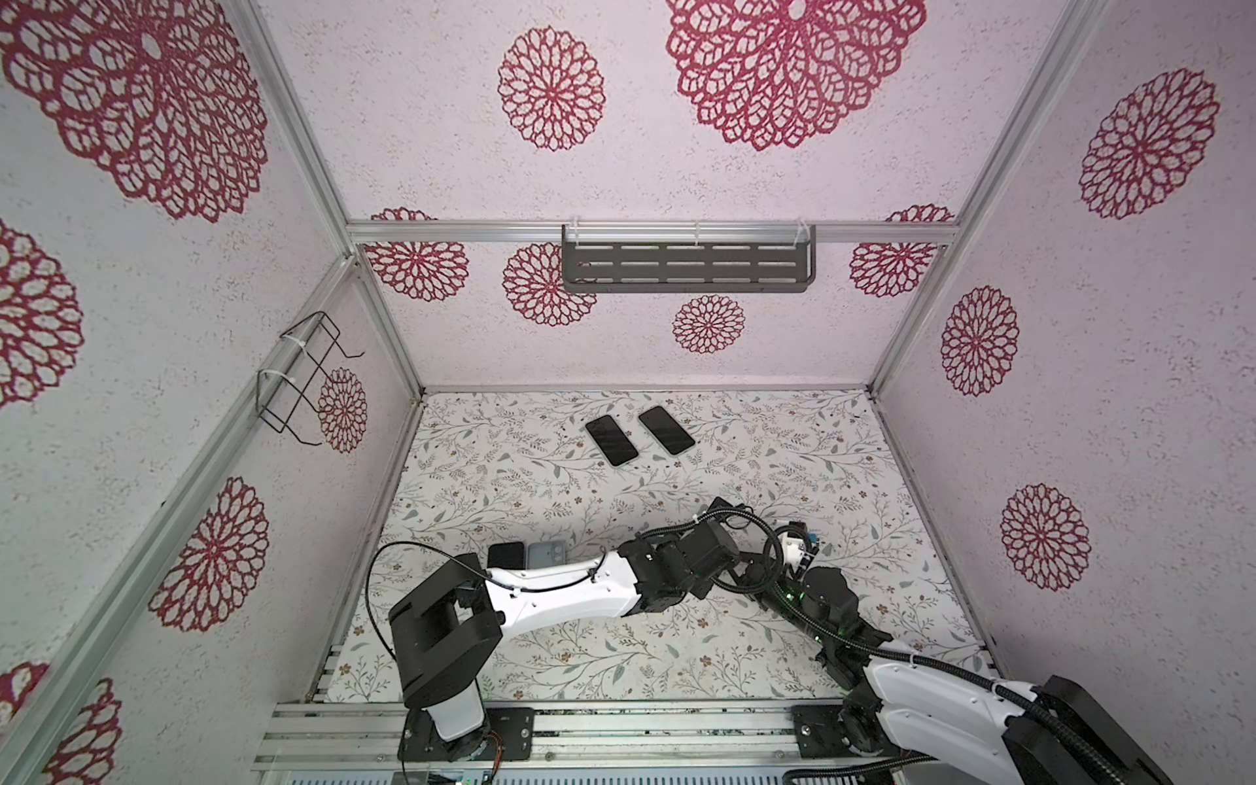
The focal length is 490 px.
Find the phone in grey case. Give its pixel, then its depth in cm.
(616, 446), 111.9 cm
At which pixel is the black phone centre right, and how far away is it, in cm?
(666, 428), 114.6 cm
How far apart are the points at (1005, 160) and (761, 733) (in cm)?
104.1
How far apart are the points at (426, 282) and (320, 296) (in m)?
0.218
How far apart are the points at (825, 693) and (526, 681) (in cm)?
49.5
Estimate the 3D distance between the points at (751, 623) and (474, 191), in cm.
93.3
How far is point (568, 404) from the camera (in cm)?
121.0
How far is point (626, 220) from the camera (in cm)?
94.2
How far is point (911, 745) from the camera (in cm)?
61.2
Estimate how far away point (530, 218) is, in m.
0.938
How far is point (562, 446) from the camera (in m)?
1.124
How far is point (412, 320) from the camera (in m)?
1.112
